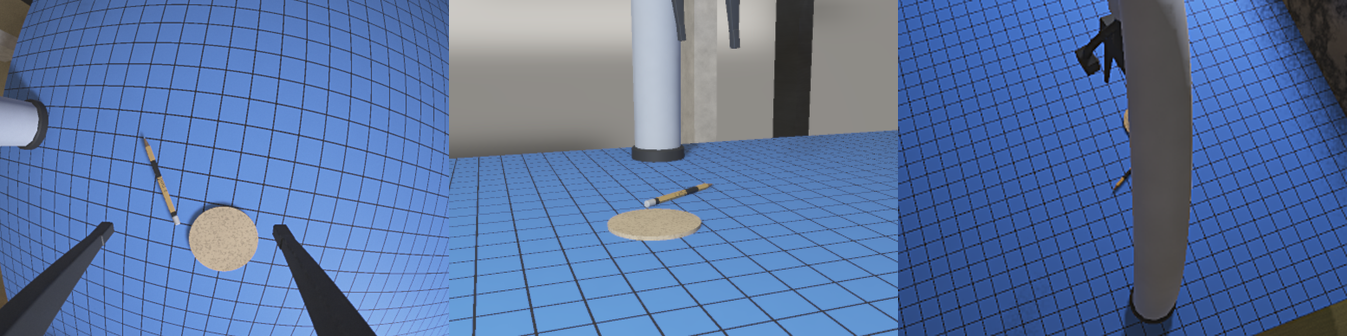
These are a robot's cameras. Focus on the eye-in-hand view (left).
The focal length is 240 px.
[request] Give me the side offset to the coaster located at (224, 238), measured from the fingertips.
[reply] Taken left-right from the claw, the coaster located at (224, 238) is located 3.0 centimetres to the right.
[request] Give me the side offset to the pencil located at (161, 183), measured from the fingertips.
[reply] Taken left-right from the claw, the pencil located at (161, 183) is located 5.3 centimetres to the left.
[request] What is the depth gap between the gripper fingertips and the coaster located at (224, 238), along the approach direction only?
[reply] The approach depth from the fingertips to the coaster located at (224, 238) is about 15.8 centimetres.
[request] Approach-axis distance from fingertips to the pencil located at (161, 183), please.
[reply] Measured along the approach axis, the fingertips are short of the pencil located at (161, 183) by 17.5 centimetres.
